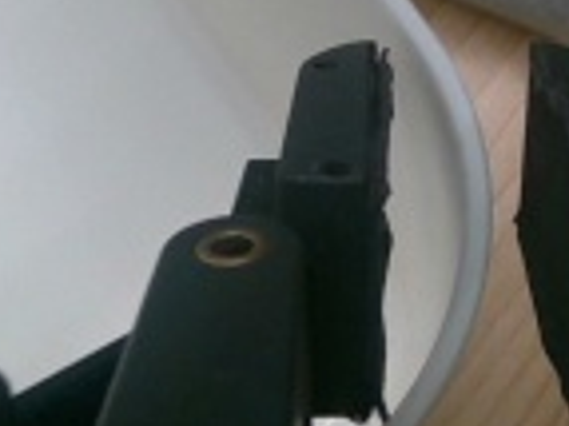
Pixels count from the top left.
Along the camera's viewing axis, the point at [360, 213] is 0.08 metres out.
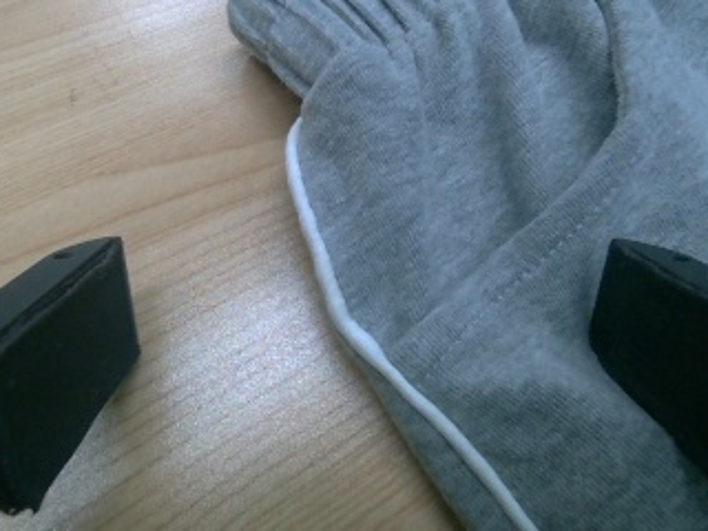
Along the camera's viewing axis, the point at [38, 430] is 0.06 metres out.
